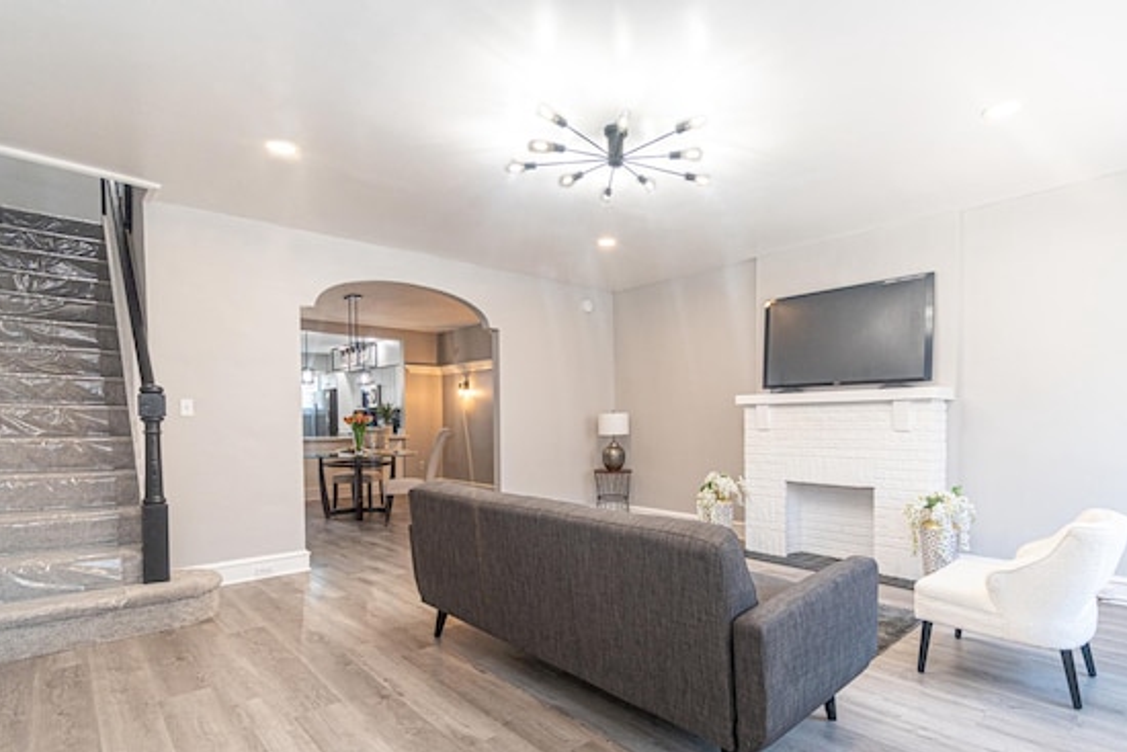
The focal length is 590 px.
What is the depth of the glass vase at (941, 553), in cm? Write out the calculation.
Endpoints: (932, 526), (932, 573)
Actual span ≈ 30.4 cm
Span in pixels = 573 - 526 = 47 px
Depth = focal length * actual span / span in pixels = 590 * 30.4 / 47 = 381.6 cm
